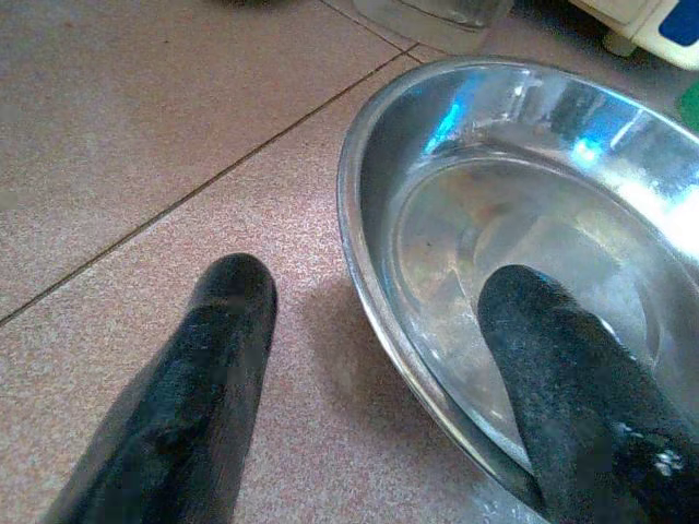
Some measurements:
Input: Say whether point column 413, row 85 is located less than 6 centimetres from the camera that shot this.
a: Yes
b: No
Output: b
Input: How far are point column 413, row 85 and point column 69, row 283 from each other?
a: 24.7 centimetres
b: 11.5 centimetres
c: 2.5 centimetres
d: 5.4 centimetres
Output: b
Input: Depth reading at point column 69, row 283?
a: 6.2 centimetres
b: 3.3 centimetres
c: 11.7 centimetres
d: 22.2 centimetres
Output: c
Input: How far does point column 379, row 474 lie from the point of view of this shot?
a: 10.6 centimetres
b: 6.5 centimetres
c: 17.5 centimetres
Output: a
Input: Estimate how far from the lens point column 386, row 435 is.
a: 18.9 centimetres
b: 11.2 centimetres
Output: b
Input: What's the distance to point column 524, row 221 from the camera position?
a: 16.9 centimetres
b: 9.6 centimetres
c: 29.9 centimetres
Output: a
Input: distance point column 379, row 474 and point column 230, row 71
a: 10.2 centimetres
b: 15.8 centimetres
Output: b
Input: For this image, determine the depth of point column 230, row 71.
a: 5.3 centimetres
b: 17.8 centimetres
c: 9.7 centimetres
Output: b
